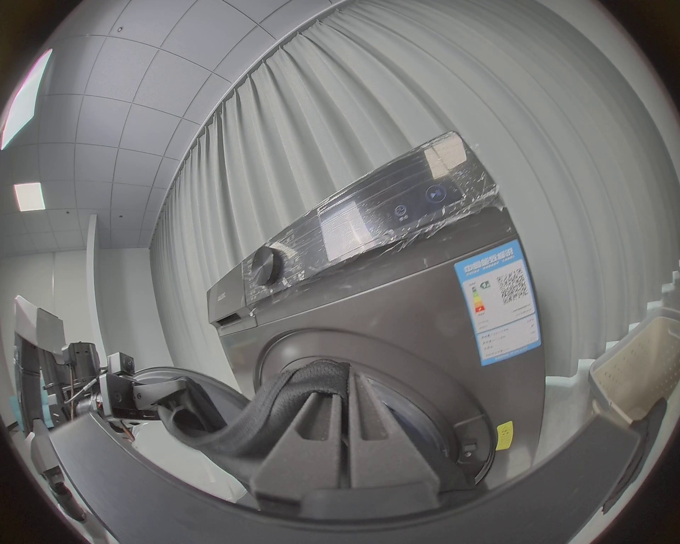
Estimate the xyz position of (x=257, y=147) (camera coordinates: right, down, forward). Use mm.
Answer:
(-564, -851, 1043)

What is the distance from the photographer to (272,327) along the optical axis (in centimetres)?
28.0

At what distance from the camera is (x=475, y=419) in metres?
0.151

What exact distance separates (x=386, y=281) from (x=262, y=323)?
21.9 centimetres

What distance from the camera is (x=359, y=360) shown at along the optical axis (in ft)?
0.733

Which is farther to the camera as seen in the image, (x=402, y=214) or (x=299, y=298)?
(x=299, y=298)

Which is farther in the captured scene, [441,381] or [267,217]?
[267,217]

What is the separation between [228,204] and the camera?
1.206 meters

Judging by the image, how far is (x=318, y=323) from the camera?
234mm

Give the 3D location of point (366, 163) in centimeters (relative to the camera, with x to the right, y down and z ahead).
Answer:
(11.6, -47.8, 73.7)

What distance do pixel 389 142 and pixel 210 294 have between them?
85.3 cm

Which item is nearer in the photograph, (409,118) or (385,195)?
(385,195)

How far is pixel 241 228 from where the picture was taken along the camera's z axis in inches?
43.08

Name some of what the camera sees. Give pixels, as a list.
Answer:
- basket (634, 364)

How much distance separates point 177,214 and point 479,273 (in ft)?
9.335

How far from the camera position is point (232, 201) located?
1140mm

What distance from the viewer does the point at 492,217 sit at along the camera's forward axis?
5.26 inches

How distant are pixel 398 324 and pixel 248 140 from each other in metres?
1.551
